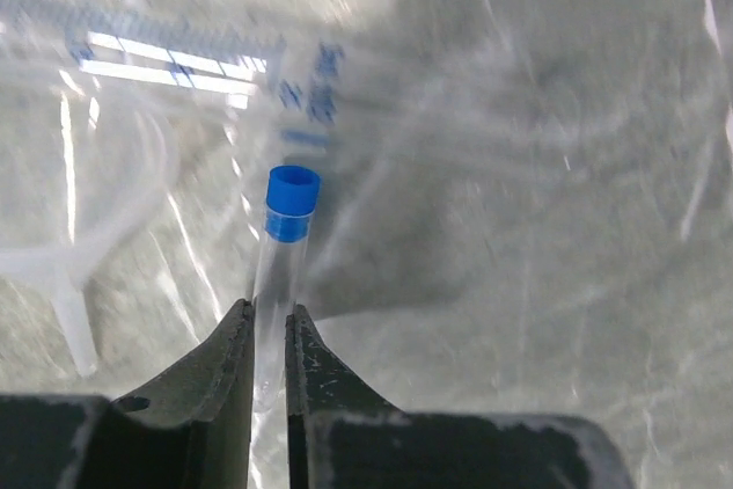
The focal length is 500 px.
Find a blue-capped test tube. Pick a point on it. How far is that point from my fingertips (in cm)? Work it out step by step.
Where the fingertips would meet: pixel (274, 312), depth ≈ 14.9 cm
Blue-capped test tube: pixel (294, 181), depth ≈ 12.2 cm
Ahead = object depth - fingertip depth = 12.2 - 14.9 = -2.7 cm
Right of the fingertips ≈ 0.6 cm
Down from the fingertips ≈ -3.5 cm
Distance = sqrt(ahead^2 + right^2 + down^2) = sqrt((-2.7)^2 + 0.6^2 + (-3.5)^2) = 4.5 cm
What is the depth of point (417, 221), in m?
0.130
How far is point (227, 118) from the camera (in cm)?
12.7
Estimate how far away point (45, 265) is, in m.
0.164
